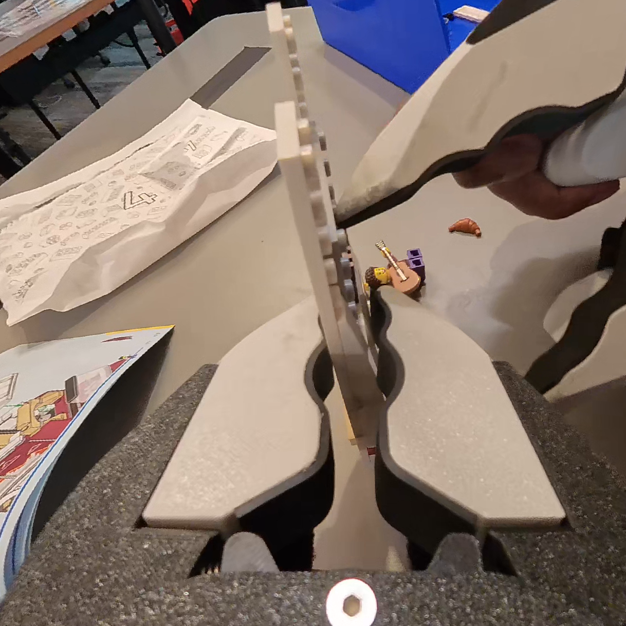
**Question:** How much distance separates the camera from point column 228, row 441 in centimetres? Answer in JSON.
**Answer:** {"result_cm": 7.7}

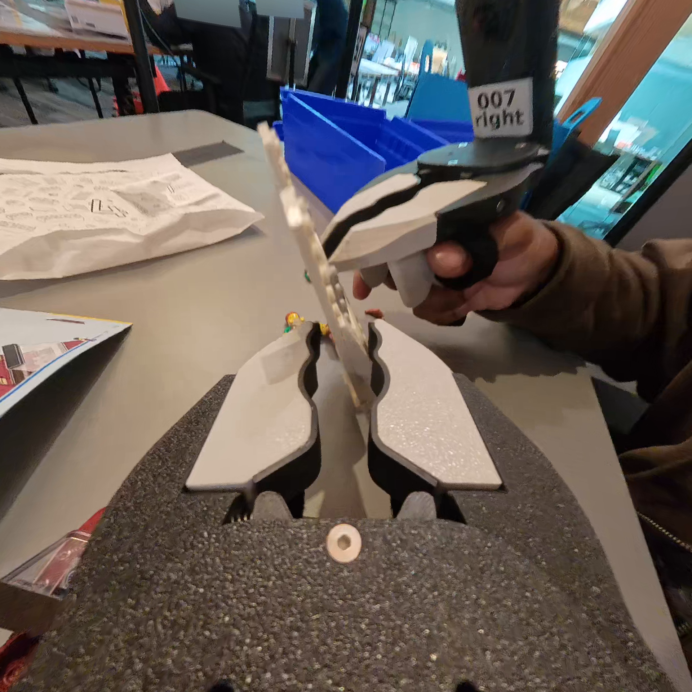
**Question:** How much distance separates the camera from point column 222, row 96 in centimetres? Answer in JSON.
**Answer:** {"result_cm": 167.2}

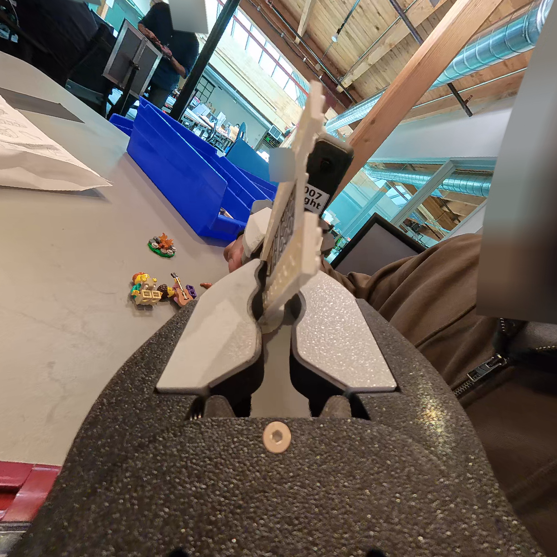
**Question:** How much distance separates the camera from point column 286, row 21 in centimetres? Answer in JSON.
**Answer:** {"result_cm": 425.4}

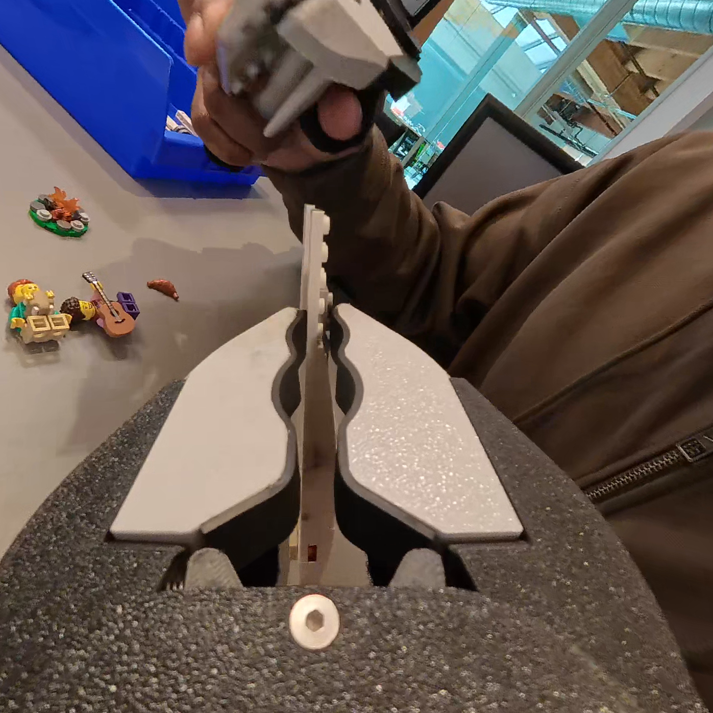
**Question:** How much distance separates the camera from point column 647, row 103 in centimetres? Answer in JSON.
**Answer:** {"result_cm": 409.9}

